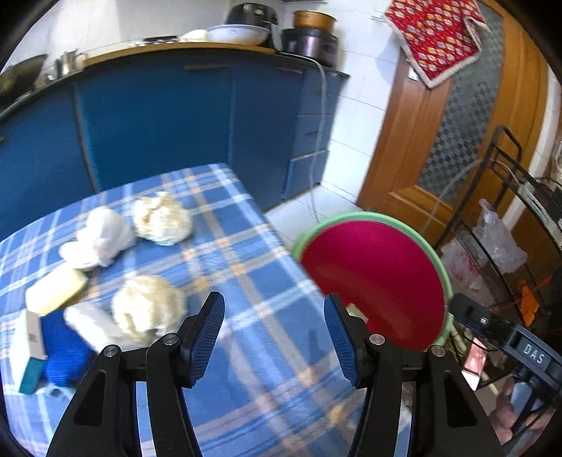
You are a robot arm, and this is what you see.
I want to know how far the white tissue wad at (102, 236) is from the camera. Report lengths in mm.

150 millimetres

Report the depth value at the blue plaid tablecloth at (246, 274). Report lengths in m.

0.190 metres

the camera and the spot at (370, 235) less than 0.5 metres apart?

yes

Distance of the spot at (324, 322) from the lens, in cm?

16.3 centimetres

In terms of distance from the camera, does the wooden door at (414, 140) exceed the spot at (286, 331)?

yes

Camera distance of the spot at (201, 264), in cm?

19.1 centimetres

